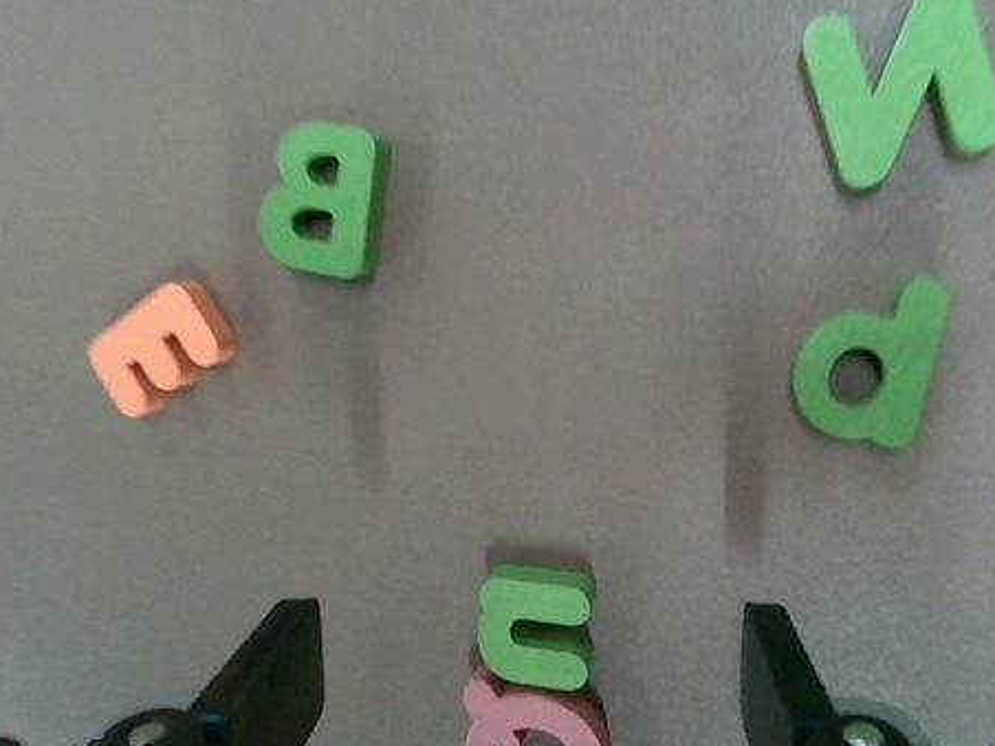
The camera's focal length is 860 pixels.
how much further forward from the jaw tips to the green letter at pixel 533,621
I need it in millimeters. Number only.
24
